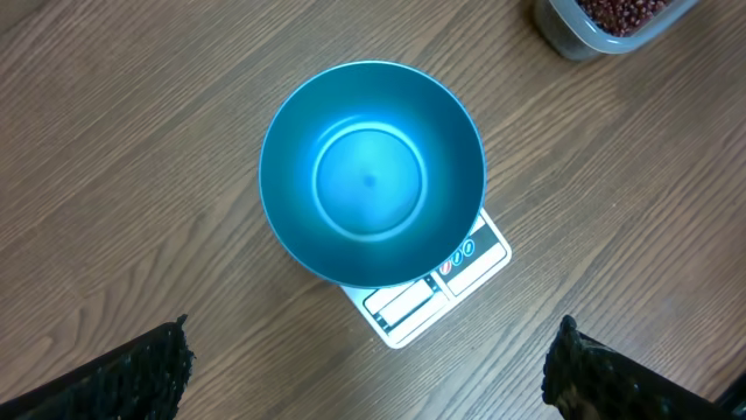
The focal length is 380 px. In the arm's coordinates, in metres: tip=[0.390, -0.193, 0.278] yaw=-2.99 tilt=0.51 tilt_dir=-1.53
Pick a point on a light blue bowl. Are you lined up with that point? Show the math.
Light blue bowl: at (374, 167)
Going straight down, the gripper lands at: (357, 265)
Gap right in the picture ~ 0.016 m
Gap up in the picture ~ 0.085 m
Picture right, in the arm's axes = (cos(yaw), sin(yaw)) = (cos(-2.99), sin(-2.99)) = (-0.989, -0.151)
Picture up, in the arm's axes = (-sin(yaw), cos(yaw)) = (0.151, -0.989)
Move = gap right * picture right + gap up * picture up = 0.016 * (-0.989, -0.151) + 0.085 * (0.151, -0.989) = (-0.003, -0.086) m
Target = tip + move = (0.390, -0.193) + (-0.003, -0.086) = (0.387, -0.279) m
Distance to move = sqrt((-0.003)**2 + (-0.086)**2) = 0.086 m
Lined up (within 0.02 m)? 0.086 >= 0.02, so no
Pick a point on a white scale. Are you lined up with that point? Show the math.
White scale: at (402, 308)
Going straight down, the gripper lands at: (357, 265)
Gap right in the picture ~ 0.046 m
Gap up in the picture ~ -0.046 m
Picture right, in the arm's axes = (cos(yaw), sin(yaw)) = (cos(-2.99), sin(-2.99)) = (-0.989, -0.151)
Picture up, in the arm's axes = (-sin(yaw), cos(yaw)) = (0.151, -0.989)
Move = gap right * picture right + gap up * picture up = 0.046 * (-0.989, -0.151) + (-0.046) * (0.151, -0.989) = (-0.052, 0.039) m
Target = tip + move = (0.390, -0.193) + (-0.052, 0.039) = (0.338, -0.154) m
Distance to move = sqrt((-0.052)**2 + 0.039**2) = 0.065 m
Lined up (within 0.02 m)? 0.065 >= 0.02, so no
